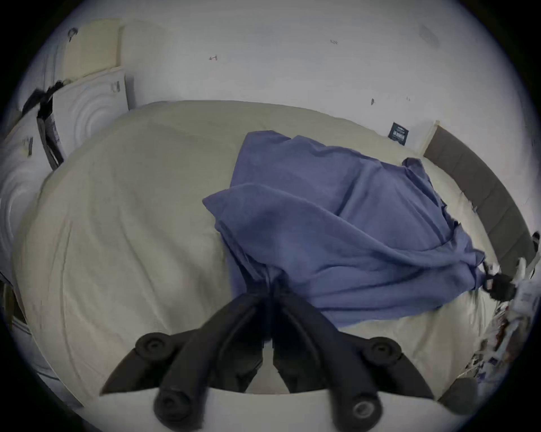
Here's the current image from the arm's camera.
<question>The surface at [239, 101] to the surface at [284, 188], how far? No need to be exact.</question>
<answer>It comes to 82 centimeters.</answer>
<question>Give me the depth of the surface at [210, 243]. No need to be exact.</question>
<answer>14 centimeters.</answer>
<question>Would you say the surface at [181, 191] or the surface at [377, 152] is farther from the camera?</question>
<answer>The surface at [377, 152], I'd say.</answer>
<question>Tell which is farther away: the surface at [361, 259] or the surface at [239, 101].</question>
<answer>The surface at [239, 101], by depth.</answer>
<question>How far back from the surface at [284, 188] is the surface at [395, 189] along the optical axis? No need to be exact.</question>
<answer>6 centimeters farther.</answer>
